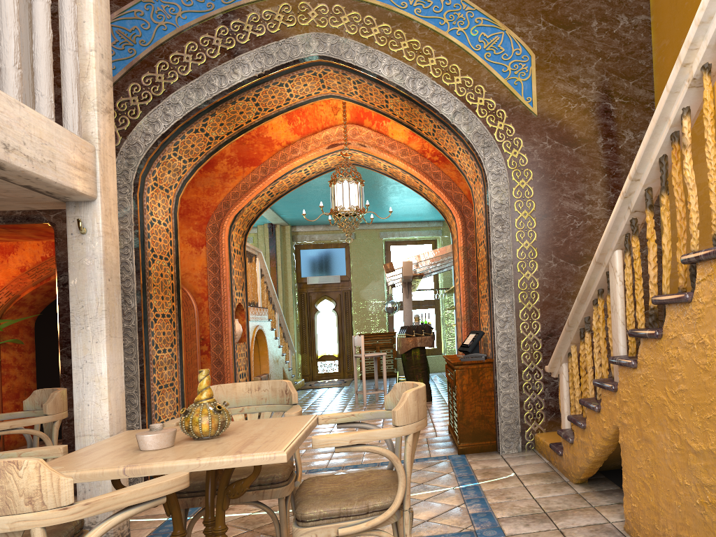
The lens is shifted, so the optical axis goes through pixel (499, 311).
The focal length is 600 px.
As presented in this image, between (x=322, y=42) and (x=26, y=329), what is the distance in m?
6.93

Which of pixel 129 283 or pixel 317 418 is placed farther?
pixel 129 283

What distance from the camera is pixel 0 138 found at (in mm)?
3062

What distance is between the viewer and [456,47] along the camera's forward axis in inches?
261

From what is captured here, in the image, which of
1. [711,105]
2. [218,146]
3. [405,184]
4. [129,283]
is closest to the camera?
[711,105]

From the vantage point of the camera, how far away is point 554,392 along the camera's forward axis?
674cm

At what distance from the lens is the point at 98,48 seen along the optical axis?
410 cm

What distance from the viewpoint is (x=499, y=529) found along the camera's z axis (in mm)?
4217

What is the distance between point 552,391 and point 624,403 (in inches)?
112

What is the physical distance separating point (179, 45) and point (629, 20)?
493 cm

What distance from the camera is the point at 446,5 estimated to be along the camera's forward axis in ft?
21.7

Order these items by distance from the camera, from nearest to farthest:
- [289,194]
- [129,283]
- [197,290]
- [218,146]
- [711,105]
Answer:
[711,105] → [129,283] → [218,146] → [197,290] → [289,194]

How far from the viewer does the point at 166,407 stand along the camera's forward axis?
6.54 m

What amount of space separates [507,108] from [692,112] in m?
3.90

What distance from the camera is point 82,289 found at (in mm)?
4015

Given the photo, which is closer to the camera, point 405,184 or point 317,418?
point 317,418

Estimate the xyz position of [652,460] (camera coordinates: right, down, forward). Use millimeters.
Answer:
(908, 881, 3517)

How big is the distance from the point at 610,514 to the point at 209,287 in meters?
7.36

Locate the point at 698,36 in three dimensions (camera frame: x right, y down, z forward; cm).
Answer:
(91, -130, 281)

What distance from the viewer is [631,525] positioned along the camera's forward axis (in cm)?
389

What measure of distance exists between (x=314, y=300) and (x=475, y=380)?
1168 cm

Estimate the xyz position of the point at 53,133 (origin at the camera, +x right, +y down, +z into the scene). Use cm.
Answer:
(-269, -106, 355)

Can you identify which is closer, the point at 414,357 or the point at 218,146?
the point at 218,146
